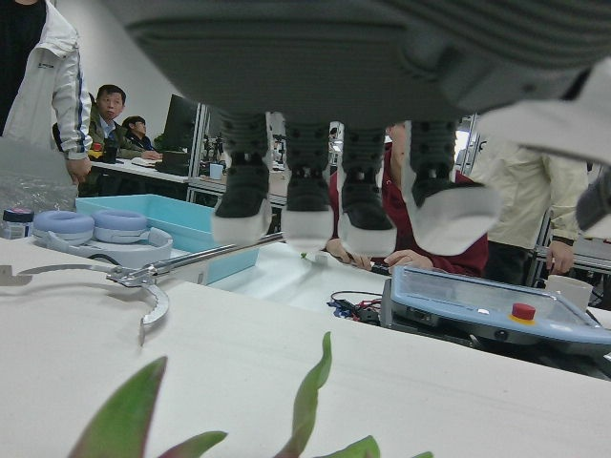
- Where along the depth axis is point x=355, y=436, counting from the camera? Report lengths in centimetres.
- Its depth is about 32.1cm.
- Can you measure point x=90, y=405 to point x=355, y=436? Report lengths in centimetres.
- Somewhere around 18.8cm.
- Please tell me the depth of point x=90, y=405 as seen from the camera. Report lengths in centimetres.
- Maybe 30.4cm.
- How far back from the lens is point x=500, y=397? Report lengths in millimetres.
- About 411mm.
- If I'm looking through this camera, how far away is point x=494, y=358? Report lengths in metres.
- The depth is 0.496m.
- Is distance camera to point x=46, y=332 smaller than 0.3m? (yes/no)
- No
